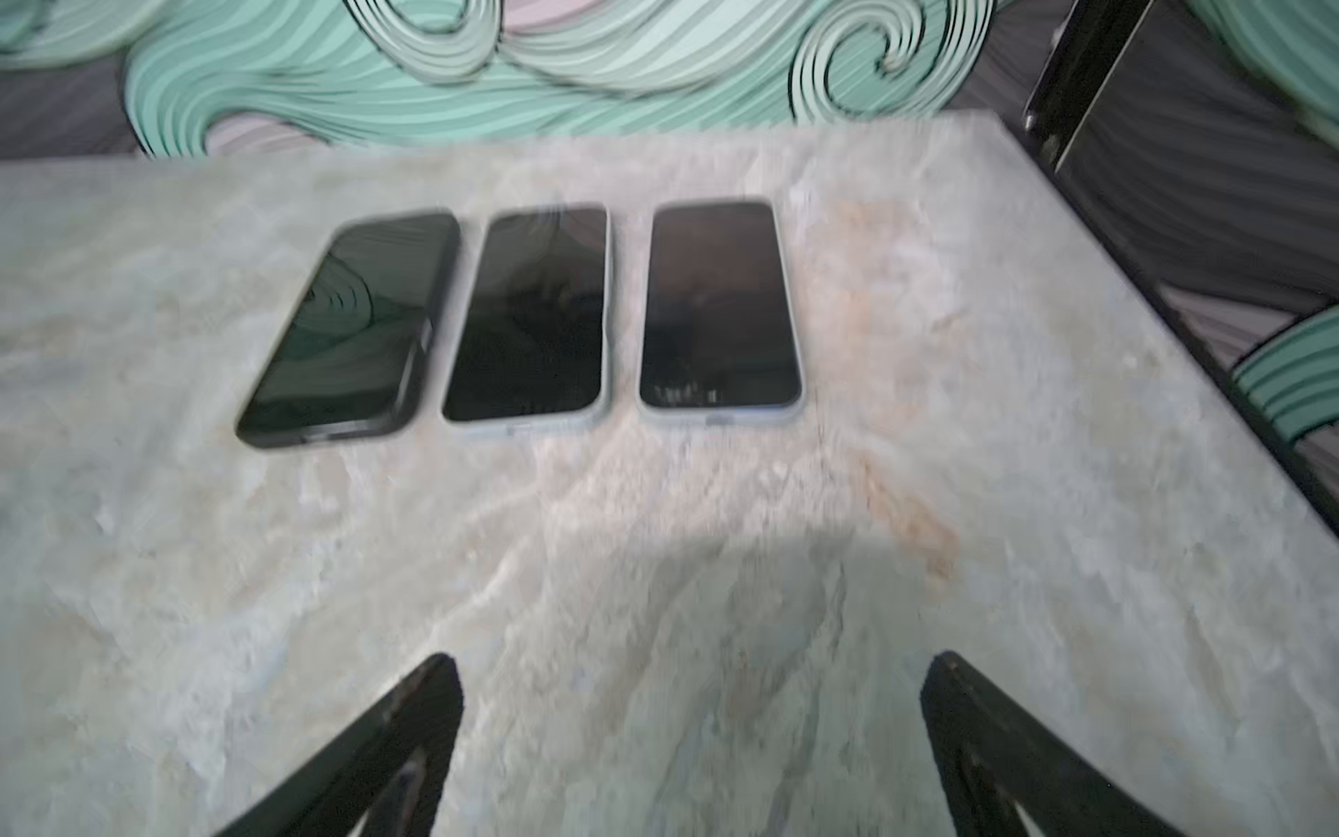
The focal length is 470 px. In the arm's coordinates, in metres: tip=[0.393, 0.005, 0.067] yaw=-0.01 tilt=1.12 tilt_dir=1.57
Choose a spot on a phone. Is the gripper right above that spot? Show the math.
Phone: at (341, 381)
Where the gripper would land: (686, 722)
Gap right in the image ≈ -0.158 m
Gap up in the image ≈ 0.127 m
Image right, in the arm's axes = (cos(yaw), sin(yaw)) = (cos(-0.01), sin(-0.01)) = (1.000, -0.010)
Image up, in the arm's axes = (-sin(yaw), cos(yaw)) = (0.010, 1.000)
Move = gap right * image right + gap up * image up = -0.158 * (1.000, -0.010) + 0.127 * (0.010, 1.000) = (-0.157, 0.129) m
Target = tip + move = (0.393, 0.005) + (-0.157, 0.129) = (0.236, 0.134) m
Length of the move = sqrt((-0.157)^2 + 0.129^2) = 0.203 m
Lined up (within 0.02 m)? 0.203 >= 0.02, so no
